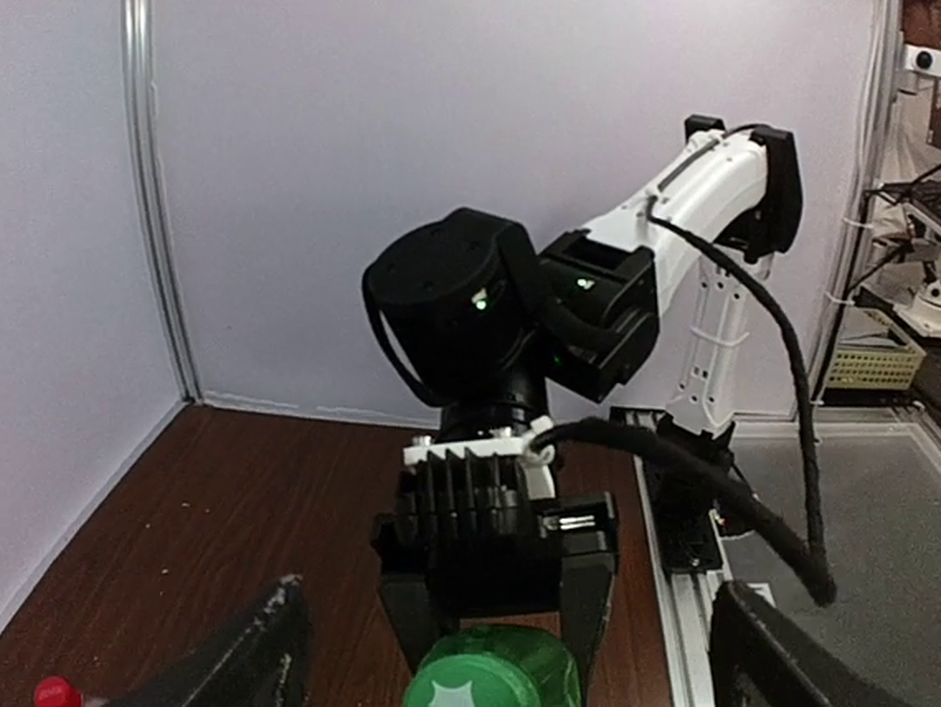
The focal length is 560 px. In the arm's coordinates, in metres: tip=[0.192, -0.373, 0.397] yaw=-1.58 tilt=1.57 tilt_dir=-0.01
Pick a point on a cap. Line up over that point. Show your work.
Cap: pixel (459, 681)
Spot straight below the gripper: (510, 671)
Gap right in the image ≈ -0.010 m
Gap up in the image ≈ -0.003 m
Image right, in the arm's axes = (cos(yaw), sin(yaw)) = (cos(-1.58), sin(-1.58)) = (-0.009, -1.000)
Image up, in the arm's axes = (-sin(yaw), cos(yaw)) = (1.000, -0.009)
Move = gap right × image right + gap up × image up = -0.010 × (-0.009, -1.000) + (-0.003) × (1.000, -0.009) = (-0.003, 0.010) m
Target = tip + move = (0.192, -0.373) + (-0.003, 0.010) = (0.189, -0.363) m
Length of the move = √((-0.003)² + 0.010²) = 0.010 m
Already lined up (within 0.02 m)? 0.010 < 0.02, so yes
